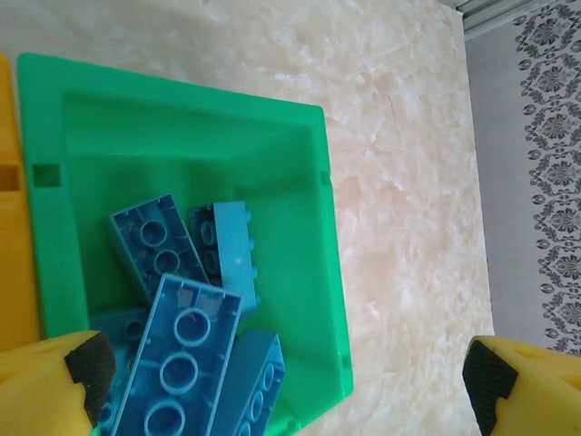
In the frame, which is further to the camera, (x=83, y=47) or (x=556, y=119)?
(x=556, y=119)

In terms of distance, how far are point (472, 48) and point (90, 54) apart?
0.533 metres

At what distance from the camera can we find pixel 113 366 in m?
0.096

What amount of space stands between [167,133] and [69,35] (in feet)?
0.259

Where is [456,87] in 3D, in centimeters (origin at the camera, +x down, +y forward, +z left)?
(-16.4, 43.6, -21.1)

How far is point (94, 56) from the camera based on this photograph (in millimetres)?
182

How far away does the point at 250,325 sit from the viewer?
0.705ft

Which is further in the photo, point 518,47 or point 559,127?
point 518,47

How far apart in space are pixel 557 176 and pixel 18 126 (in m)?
0.551

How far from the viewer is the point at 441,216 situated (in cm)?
39.4

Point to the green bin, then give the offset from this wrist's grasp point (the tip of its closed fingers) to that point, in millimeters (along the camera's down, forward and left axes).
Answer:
[324, 227], offset (-31, 77, -18)

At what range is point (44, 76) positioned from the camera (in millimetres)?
101

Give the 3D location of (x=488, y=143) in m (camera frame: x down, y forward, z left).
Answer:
(-0.113, 0.512, -0.295)

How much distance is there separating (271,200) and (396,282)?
0.616ft

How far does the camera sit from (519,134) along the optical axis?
18.91 inches

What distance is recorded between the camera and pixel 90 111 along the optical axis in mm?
122

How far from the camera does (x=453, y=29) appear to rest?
1.448ft

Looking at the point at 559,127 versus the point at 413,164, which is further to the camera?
the point at 559,127
